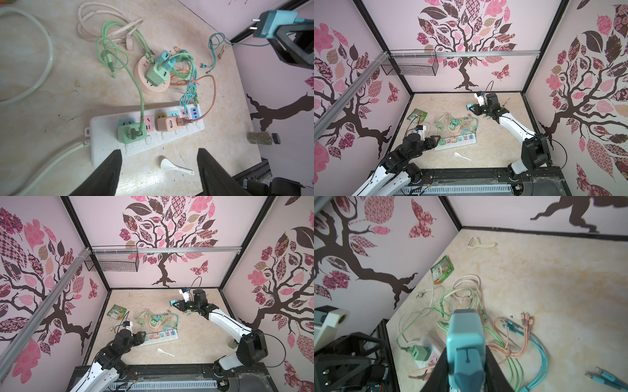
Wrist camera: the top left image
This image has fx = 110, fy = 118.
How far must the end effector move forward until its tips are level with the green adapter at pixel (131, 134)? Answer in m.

0.052 metres

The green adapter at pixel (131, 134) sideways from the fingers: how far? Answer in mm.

left by 36 millimetres

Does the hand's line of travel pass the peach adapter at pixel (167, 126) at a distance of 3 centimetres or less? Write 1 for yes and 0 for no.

0

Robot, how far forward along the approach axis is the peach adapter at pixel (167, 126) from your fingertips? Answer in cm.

10.4 centimetres

